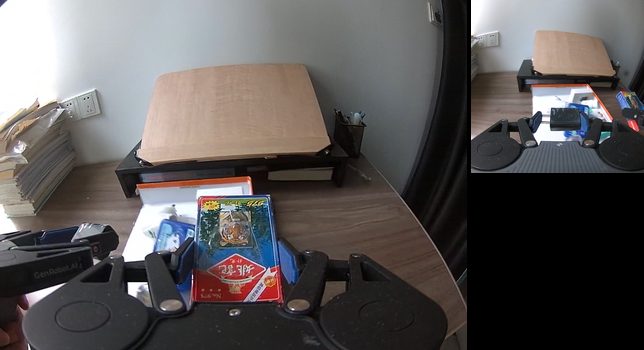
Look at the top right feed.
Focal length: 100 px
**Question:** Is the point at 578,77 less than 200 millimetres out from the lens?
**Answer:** No

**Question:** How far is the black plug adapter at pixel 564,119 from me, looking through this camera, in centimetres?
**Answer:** 13.0 centimetres

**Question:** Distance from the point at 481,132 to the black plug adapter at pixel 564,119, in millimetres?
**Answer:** 272 millimetres

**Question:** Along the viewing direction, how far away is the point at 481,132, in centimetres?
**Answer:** 21.3 centimetres

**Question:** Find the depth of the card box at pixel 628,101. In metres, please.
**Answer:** 0.154 metres

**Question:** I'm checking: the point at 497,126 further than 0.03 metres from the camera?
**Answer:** Yes

